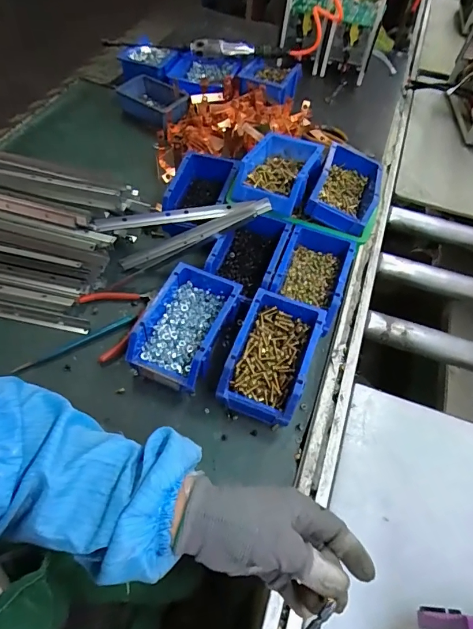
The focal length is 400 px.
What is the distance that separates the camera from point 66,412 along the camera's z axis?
321mm

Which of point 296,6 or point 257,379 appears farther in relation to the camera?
point 296,6

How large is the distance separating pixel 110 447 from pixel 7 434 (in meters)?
0.074

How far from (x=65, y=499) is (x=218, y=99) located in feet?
2.919

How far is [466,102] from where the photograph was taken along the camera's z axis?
1.012m

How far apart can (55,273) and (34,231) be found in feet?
0.272

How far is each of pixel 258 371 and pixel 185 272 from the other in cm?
18.3

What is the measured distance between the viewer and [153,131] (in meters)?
0.904

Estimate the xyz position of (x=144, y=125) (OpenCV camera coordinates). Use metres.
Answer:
(-0.213, -0.437, 0.924)

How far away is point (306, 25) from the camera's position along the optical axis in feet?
3.410

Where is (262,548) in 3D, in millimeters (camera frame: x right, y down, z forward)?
(18, 163, 275)

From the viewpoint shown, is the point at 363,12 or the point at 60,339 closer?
the point at 60,339

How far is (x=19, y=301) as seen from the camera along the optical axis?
1.958 feet

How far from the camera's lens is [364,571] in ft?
1.003

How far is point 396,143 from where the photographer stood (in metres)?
0.962

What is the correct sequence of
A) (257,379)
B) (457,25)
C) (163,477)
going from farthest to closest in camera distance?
(457,25) > (257,379) > (163,477)

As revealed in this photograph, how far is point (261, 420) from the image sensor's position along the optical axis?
1.672 ft

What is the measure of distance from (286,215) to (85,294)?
0.341 meters

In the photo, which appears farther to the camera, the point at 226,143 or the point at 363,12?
the point at 363,12

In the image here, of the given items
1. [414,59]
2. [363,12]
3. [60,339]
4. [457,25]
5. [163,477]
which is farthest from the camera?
[457,25]

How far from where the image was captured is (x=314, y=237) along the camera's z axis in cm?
65.4

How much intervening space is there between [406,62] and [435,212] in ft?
2.230

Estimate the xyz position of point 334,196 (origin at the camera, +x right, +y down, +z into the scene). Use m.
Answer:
(0.166, -0.201, 0.682)
